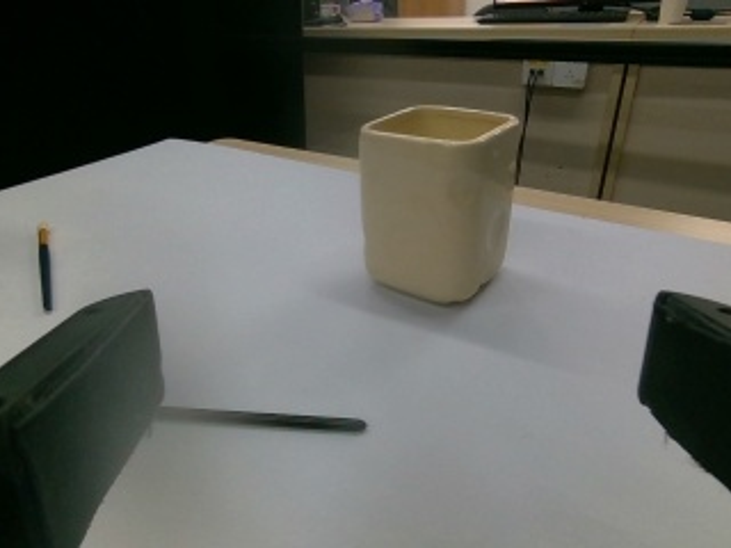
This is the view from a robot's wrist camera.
What's the depth of the spot at (373, 508) in this frame, in centimetres? Round it.
20
What's the depth to the spot at (37, 352), in centimetres? Round it.
7
Which one is more distant from the lens: the spot at (531, 480) or the spot at (103, 430)?
spot at (531, 480)
How long would a straight line from the spot at (627, 355) to the spot at (44, 455) be, in centimetres? Round it.
29
Is it the spot at (44, 455) or the spot at (627, 355) that's closer to the camera?
spot at (44, 455)
Find the depth of the spot at (5, 318). (in centimetres) Round it.
33
So how far is the spot at (103, 430) from the spot at (531, 480), in centimetres? Round it.
19
